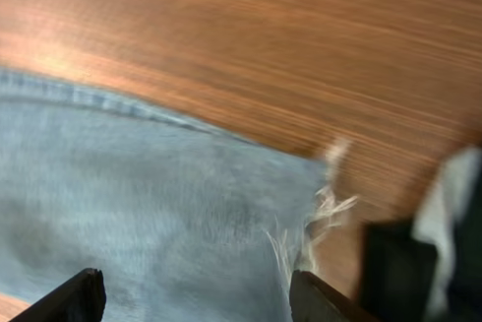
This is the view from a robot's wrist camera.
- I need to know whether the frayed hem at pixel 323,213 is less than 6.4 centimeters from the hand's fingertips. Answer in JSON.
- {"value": false}
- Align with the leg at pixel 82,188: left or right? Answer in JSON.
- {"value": "left"}
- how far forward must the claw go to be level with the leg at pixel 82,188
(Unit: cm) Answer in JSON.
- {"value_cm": 14.8}
